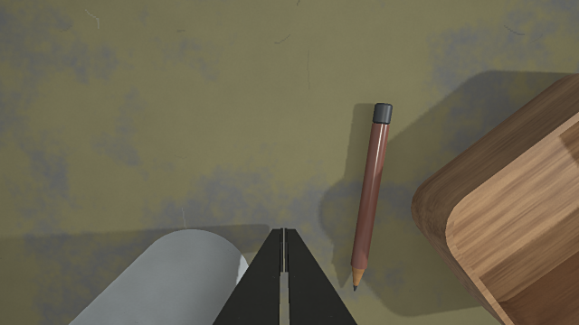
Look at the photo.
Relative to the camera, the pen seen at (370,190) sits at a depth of 0.158 m.
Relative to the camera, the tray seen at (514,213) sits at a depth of 0.168 m.
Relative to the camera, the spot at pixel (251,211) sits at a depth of 0.167 m.
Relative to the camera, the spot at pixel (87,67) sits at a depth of 0.154 m.
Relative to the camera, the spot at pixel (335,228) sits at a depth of 0.170 m.
